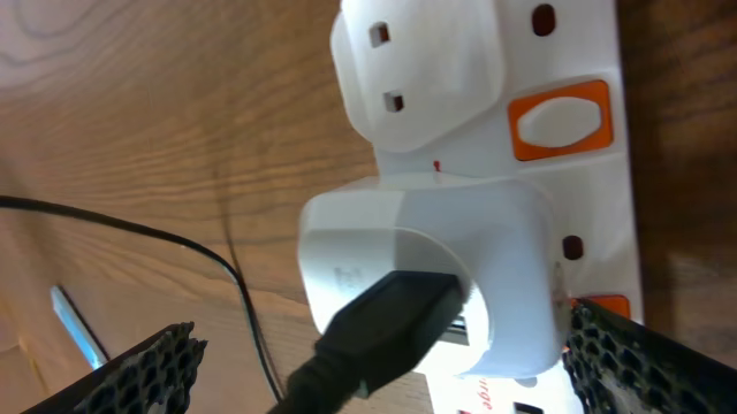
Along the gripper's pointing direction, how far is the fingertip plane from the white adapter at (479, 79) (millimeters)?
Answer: about 21 millimeters
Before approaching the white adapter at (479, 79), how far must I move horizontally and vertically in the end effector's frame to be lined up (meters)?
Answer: 0.027 meters to the right, then 0.061 meters up
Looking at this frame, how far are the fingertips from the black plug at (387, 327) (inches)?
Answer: about 1.5 inches
